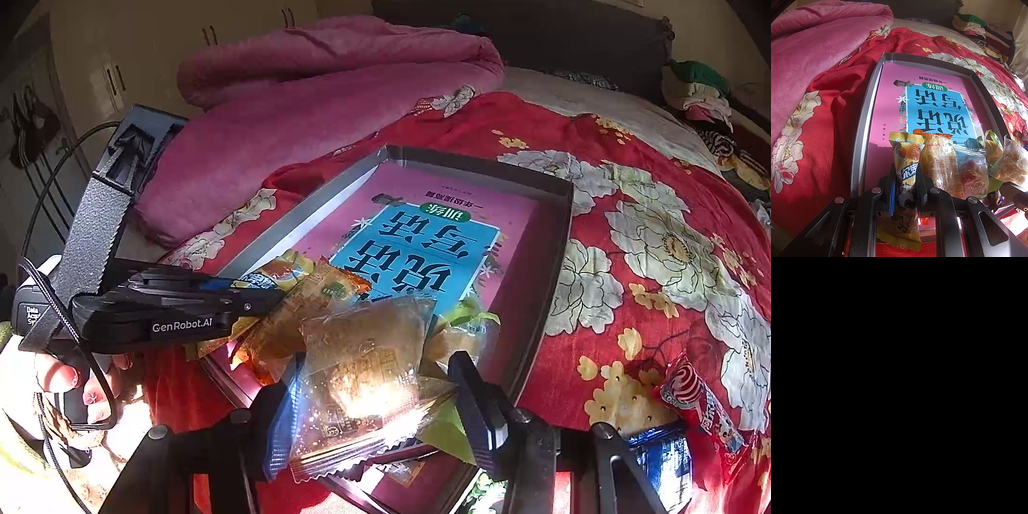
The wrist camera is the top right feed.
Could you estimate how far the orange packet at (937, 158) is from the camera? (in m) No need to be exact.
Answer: 0.12 m
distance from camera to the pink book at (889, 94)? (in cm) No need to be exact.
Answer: 19 cm
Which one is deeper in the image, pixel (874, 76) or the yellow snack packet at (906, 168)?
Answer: pixel (874, 76)
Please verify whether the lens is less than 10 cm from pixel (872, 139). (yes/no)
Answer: no
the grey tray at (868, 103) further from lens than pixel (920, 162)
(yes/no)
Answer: yes
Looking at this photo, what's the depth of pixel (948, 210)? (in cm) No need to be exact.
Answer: 6 cm
